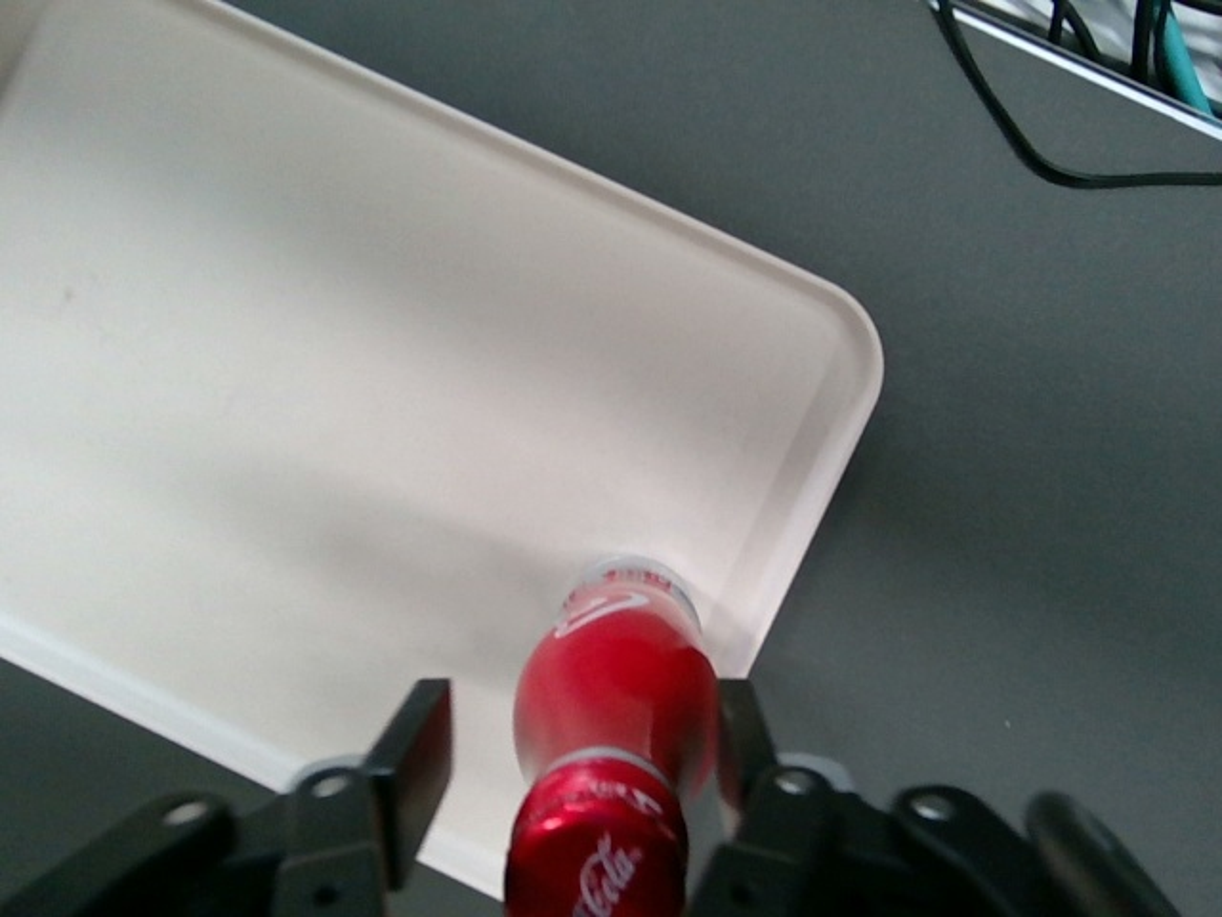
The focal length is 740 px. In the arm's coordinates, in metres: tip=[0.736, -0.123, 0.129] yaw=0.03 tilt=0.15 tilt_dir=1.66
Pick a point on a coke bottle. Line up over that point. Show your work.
Coke bottle: at (615, 694)
Where the gripper would land: (573, 712)
Gap right in the picture: about 0.009 m
Gap up in the picture: about 0.007 m
Picture right, in the arm's axes = (cos(yaw), sin(yaw)) = (cos(0.03), sin(0.03)) = (1.000, 0.030)
Picture up, in the arm's axes = (-sin(yaw), cos(yaw)) = (-0.030, 1.000)
Move = gap right * picture right + gap up * picture up = 0.009 * (1.000, 0.030) + 0.007 * (-0.030, 1.000) = (0.009, 0.007) m
New position = tip + move = (0.736, -0.123) + (0.009, 0.007) = (0.745, -0.116) m
Distance to move = sqrt(0.009^2 + 0.007^2) = 0.011 m
Lined up before the move (within 0.02 m)? 0.011 < 0.02, so yes
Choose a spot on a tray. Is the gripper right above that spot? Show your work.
Tray: at (289, 383)
Where the gripper would land: (573, 712)
Gap right in the picture: about -0.121 m
Gap up in the picture: about 0.088 m
Picture right, in the arm's axes = (cos(yaw), sin(yaw)) = (cos(0.03), sin(0.03)) = (1.000, 0.030)
Picture up, in the arm's axes = (-sin(yaw), cos(yaw)) = (-0.030, 1.000)
Move = gap right * picture right + gap up * picture up = -0.121 * (1.000, 0.030) + 0.088 * (-0.030, 1.000) = (-0.124, 0.084) m
New position = tip + move = (0.736, -0.123) + (-0.124, 0.084) = (0.612, -0.039) m
Distance to move = sqrt((-0.124)^2 + 0.084^2) = 0.150 m
Lined up (within 0.02 m)? 0.150 >= 0.02, so no
